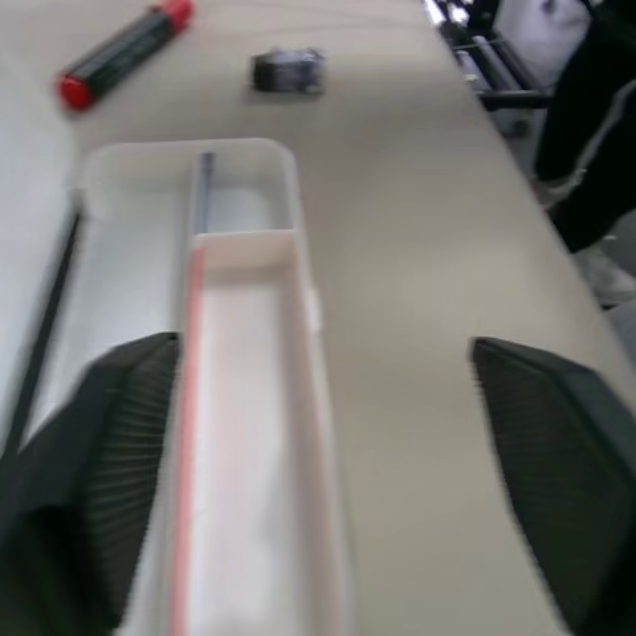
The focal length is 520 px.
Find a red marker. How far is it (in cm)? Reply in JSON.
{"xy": [123, 54], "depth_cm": 27.9}
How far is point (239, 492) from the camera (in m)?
0.14
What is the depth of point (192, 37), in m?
0.32
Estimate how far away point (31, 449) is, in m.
0.06
